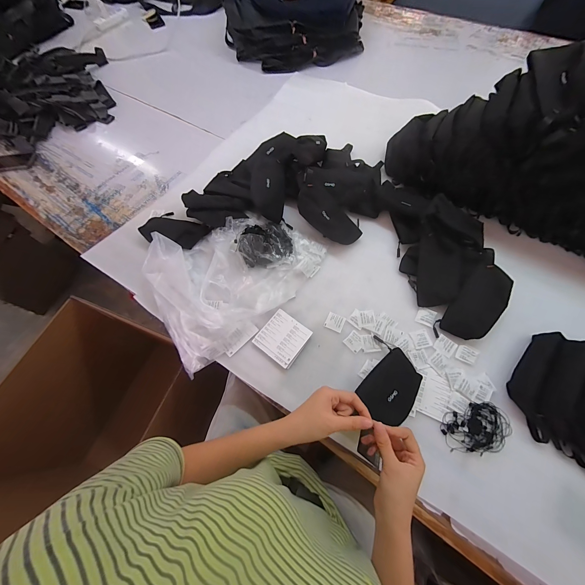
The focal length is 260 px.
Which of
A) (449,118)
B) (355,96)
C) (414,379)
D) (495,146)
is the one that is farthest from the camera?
(355,96)

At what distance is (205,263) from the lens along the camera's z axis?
2.184 ft

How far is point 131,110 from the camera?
3.440 ft

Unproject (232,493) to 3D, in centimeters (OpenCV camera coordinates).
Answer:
(-6.0, 20.0, 25.5)

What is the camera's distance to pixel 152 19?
1.389 m

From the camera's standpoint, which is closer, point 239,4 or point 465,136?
point 465,136

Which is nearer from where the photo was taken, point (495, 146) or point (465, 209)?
point (495, 146)

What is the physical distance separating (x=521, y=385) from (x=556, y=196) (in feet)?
1.456

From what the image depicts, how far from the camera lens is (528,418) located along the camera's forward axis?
1.646ft

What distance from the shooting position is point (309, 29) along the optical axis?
1.049 metres

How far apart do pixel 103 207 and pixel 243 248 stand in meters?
0.548

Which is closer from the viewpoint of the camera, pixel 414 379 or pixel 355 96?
pixel 414 379

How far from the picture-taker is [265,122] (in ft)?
3.126

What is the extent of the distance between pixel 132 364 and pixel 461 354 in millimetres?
1253

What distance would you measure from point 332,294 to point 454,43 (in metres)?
1.323

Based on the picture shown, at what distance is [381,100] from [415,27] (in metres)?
0.675

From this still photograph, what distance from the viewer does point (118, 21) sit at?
54.31 inches

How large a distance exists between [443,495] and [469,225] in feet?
1.956

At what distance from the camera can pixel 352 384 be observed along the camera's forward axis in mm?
543

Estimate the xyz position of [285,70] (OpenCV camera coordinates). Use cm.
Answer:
(-3.0, -93.6, 108.2)

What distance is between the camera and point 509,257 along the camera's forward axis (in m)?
0.674

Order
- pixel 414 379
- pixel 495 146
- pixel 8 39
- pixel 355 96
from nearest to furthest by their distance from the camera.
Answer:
pixel 414 379 < pixel 495 146 < pixel 355 96 < pixel 8 39

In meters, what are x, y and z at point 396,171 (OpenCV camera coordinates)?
(0.315, -0.365, 0.774)
